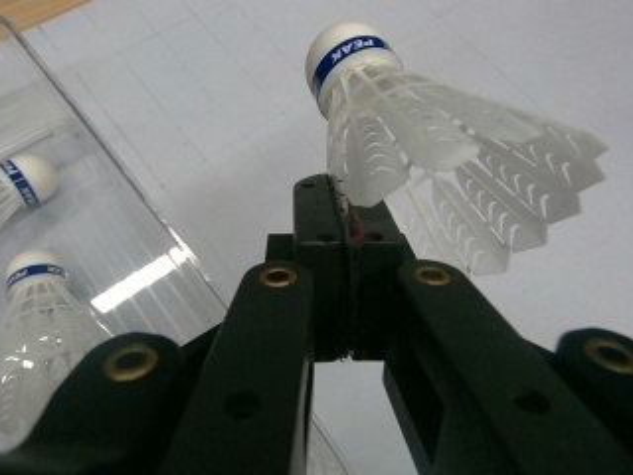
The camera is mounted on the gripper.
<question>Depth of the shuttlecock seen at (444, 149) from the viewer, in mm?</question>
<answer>Roughly 87 mm</answer>
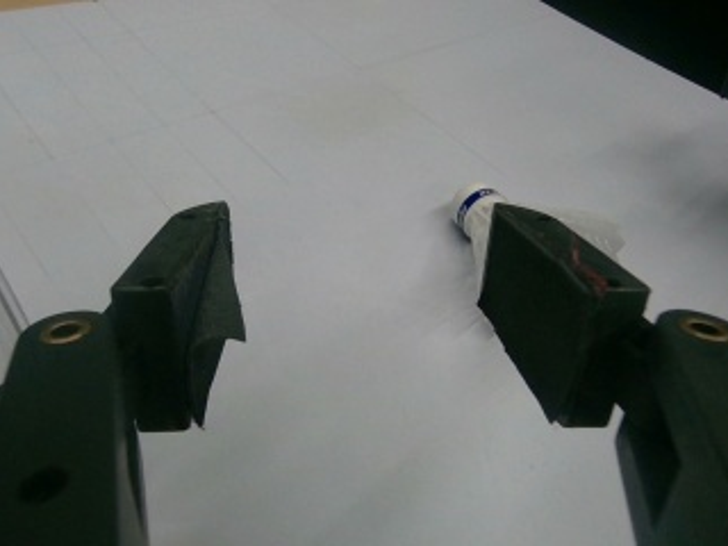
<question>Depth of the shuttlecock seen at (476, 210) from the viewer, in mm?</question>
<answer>Roughly 240 mm</answer>
